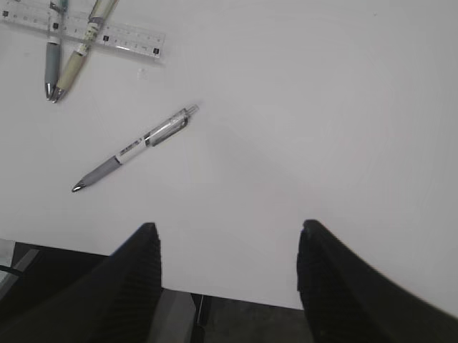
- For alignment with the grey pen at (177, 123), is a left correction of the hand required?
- yep
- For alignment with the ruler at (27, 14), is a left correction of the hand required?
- yep
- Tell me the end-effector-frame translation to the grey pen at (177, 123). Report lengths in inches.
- left: 1.8 in, down: 1.5 in and forward: 9.1 in
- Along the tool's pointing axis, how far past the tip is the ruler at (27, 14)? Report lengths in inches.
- 10.9 in
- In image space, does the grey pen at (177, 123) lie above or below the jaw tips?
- above
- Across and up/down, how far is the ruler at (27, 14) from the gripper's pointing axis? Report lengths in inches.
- left: 7.4 in and up: 2.3 in
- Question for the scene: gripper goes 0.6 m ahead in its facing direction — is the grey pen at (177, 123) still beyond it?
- nope
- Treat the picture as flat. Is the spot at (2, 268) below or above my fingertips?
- below
